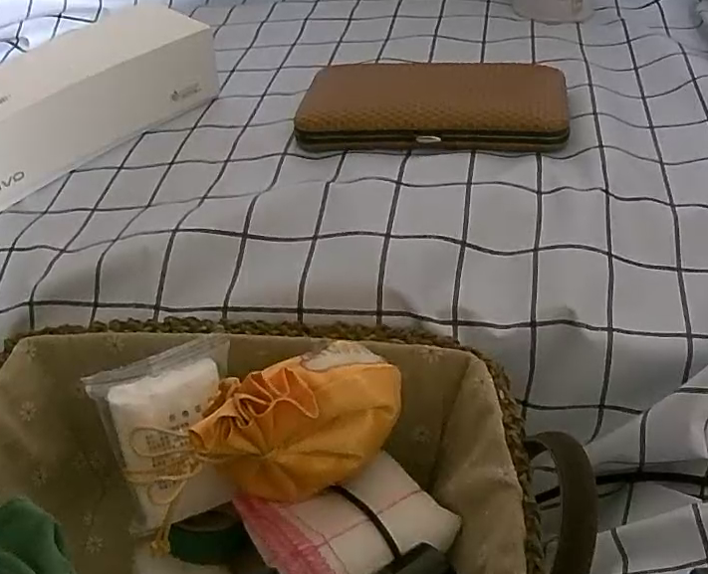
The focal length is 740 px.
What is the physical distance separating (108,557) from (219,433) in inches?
4.48

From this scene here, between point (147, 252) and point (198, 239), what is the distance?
0.083 feet

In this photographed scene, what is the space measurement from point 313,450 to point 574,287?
131 millimetres

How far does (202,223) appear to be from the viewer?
35.3cm

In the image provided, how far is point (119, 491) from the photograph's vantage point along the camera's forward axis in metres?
0.343

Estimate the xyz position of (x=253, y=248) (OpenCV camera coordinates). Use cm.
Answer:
(-4.7, -1.9, 34.7)

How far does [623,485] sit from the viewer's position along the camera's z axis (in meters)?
0.299

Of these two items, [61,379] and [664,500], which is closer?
[664,500]

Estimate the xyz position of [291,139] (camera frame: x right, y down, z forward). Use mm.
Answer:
(-37, -84, 419)

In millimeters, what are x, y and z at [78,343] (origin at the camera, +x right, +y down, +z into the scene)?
(-127, 22, 325)

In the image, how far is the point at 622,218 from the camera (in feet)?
1.092

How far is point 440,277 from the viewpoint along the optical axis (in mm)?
323

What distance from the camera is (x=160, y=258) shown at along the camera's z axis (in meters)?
0.343

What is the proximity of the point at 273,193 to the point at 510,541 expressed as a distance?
0.664ft

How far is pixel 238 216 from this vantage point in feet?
1.162

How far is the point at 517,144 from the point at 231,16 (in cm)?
31.3

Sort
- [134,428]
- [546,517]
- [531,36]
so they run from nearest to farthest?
[546,517], [134,428], [531,36]

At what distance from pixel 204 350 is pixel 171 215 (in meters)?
0.087

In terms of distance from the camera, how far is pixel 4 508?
0.245m

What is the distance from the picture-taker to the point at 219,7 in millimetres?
601

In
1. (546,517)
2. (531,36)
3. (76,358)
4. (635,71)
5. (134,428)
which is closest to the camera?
(546,517)

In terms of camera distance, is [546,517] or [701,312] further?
[701,312]
